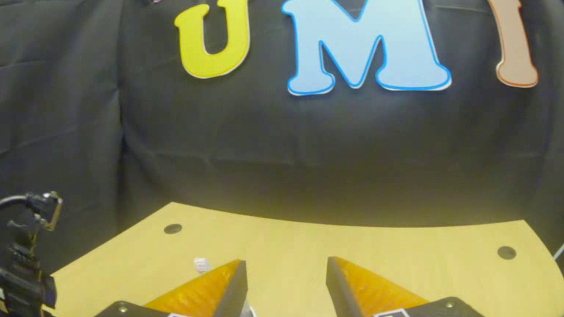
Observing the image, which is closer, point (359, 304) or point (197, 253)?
point (359, 304)

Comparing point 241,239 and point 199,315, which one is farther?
point 241,239

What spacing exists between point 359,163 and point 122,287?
0.600 meters

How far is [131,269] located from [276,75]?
0.623 m

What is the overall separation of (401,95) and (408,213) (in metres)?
0.311

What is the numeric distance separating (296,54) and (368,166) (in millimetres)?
340

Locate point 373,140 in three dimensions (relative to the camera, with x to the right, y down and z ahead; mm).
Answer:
(197, -44, 484)

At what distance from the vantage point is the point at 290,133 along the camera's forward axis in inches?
22.44

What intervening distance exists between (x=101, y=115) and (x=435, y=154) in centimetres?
112.3

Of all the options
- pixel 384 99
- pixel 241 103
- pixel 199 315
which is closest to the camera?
pixel 199 315

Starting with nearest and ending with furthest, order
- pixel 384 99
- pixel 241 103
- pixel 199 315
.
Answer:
pixel 199 315, pixel 384 99, pixel 241 103

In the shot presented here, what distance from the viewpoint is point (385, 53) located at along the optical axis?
1.325 feet

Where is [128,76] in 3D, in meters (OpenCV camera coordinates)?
(-0.605, -0.370, 0.743)

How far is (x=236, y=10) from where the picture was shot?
551mm

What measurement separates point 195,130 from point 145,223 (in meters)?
0.358

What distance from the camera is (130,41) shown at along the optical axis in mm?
715

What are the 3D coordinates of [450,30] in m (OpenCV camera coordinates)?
(0.352, -0.305, 0.330)

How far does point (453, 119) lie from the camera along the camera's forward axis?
1.280 feet

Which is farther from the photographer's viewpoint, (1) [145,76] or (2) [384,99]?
(1) [145,76]

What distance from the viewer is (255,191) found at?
0.653m

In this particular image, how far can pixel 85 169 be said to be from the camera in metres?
0.704

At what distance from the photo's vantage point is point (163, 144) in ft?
2.434

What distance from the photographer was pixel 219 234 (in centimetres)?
56.3
